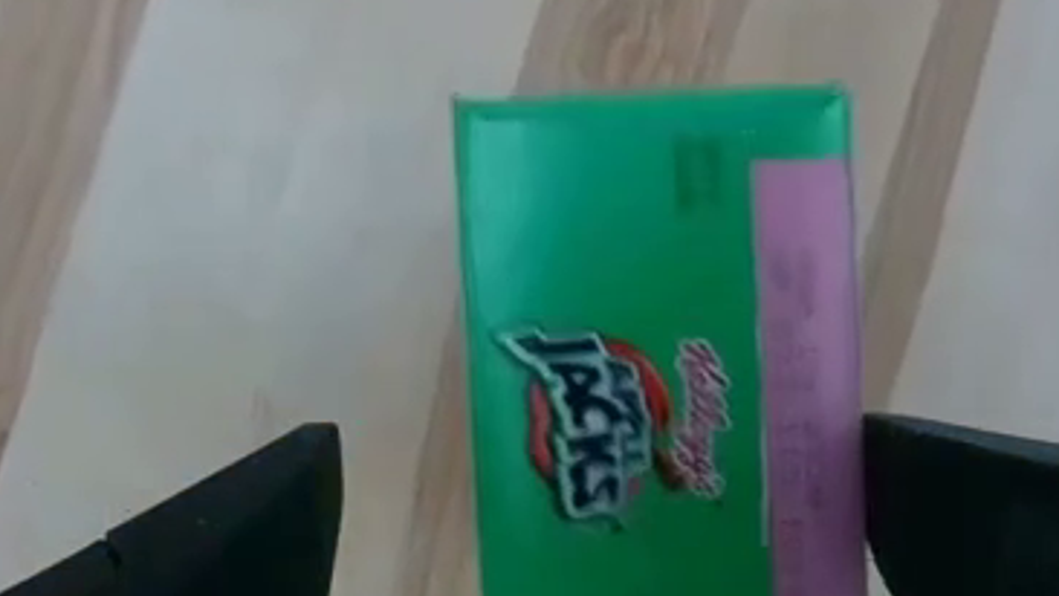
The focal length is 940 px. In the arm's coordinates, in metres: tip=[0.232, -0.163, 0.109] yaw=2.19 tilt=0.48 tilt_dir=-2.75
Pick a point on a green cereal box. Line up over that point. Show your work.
Green cereal box: at (661, 423)
Spot straight below the gripper: (596, 465)
Offset right in the image ~ 0.003 m
Offset up in the image ~ 0.005 m
Image right, in the arm's axes = (cos(yaw), sin(yaw)) = (cos(2.19), sin(2.19)) = (-0.580, 0.814)
Image up, in the arm's axes = (-sin(yaw), cos(yaw)) = (-0.814, -0.580)
Move = offset right * image right + offset up * image up = 0.003 * (-0.580, 0.814) + 0.005 * (-0.814, -0.580) = (-0.006, 0.000) m
New position = tip + move = (0.232, -0.163) + (-0.006, 0.000) = (0.226, -0.163) m
Length of the move = sqrt((-0.006)**2 + 0.000**2) = 0.006 m
Already lined up (within 0.02 m)? 0.006 < 0.02, so yes
